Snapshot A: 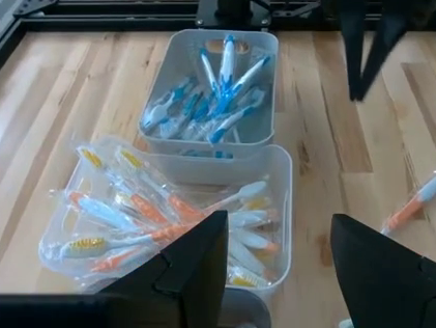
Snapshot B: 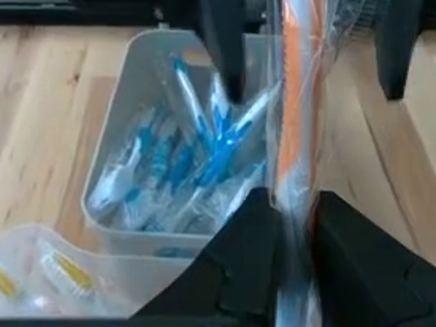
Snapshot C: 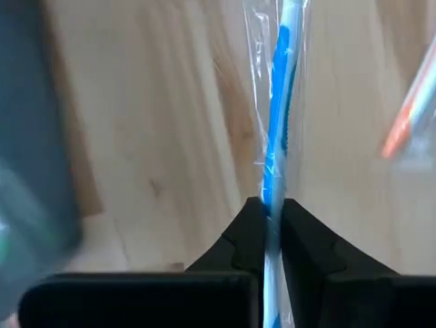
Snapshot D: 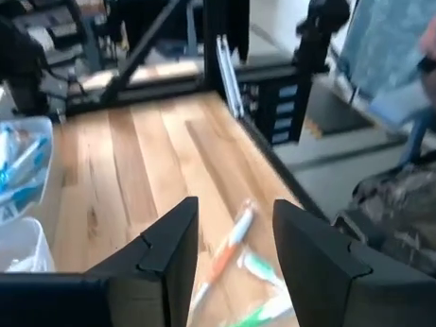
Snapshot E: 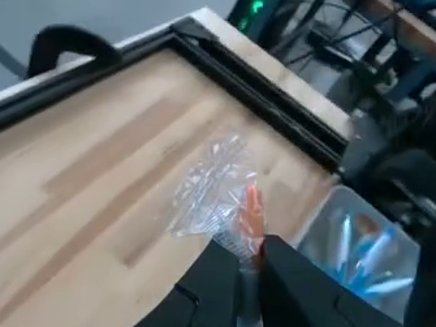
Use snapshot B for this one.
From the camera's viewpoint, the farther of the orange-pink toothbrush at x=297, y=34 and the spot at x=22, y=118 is the spot at x=22, y=118.
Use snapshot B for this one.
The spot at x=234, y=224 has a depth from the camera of 8.8 centimeters.
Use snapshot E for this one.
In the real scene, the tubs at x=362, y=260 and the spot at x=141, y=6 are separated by 245.5 centimeters, point to point.
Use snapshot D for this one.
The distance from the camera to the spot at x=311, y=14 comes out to 65.7 centimeters.
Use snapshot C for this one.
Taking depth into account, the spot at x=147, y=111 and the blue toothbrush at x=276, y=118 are 10.8 centimeters apart.
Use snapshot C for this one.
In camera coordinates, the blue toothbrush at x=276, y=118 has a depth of 9.8 centimeters.
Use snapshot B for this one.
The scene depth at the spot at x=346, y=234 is 8.4 centimeters.
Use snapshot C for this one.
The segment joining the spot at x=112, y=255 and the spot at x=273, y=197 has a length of 14.3 centimeters.
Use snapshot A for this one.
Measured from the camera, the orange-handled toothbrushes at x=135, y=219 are 29.9 centimeters away.
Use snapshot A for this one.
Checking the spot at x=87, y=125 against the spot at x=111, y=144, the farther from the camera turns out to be the spot at x=87, y=125.
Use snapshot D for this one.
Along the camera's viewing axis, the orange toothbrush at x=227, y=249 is 36.1 centimeters out.
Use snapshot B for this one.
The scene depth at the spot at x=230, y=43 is 13.0 centimeters.
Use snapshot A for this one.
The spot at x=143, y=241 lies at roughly 27.6 centimeters from the camera.
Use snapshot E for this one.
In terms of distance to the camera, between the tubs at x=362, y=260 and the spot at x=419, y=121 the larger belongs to the spot at x=419, y=121.
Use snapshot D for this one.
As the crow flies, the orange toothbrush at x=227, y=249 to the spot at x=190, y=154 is 19.0 centimeters.
